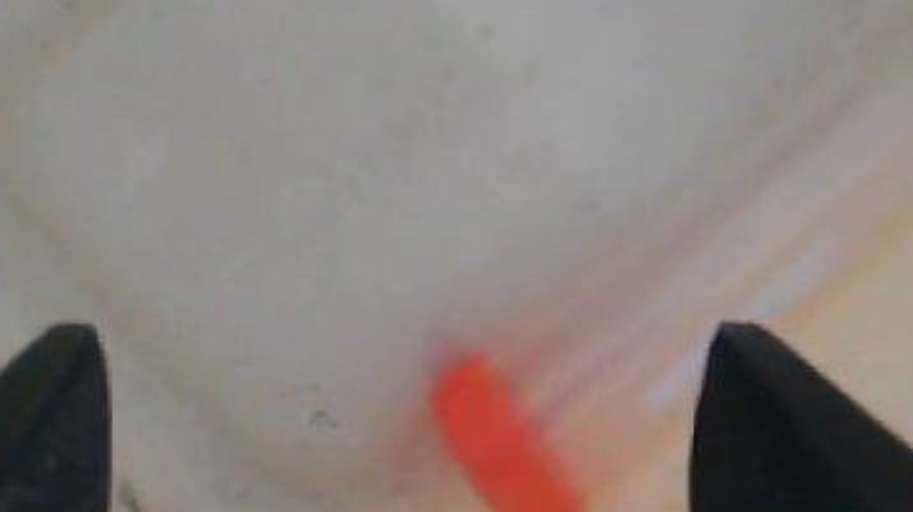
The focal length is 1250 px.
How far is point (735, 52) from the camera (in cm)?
24.7
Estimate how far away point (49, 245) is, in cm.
24.2
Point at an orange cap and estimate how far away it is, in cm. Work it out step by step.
Position in the image: (506, 454)
Endpoints: (467, 476), (536, 428)
Size in pixels = √((536 − 467)² + (476 − 428)²) = 84 px
Real size ≈ 1.7 cm
Distance from the camera = focal length × real size ÷ size in pixels = 1250 × 1.7 ÷ 84 = 25.3 cm
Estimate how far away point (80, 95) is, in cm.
23.8
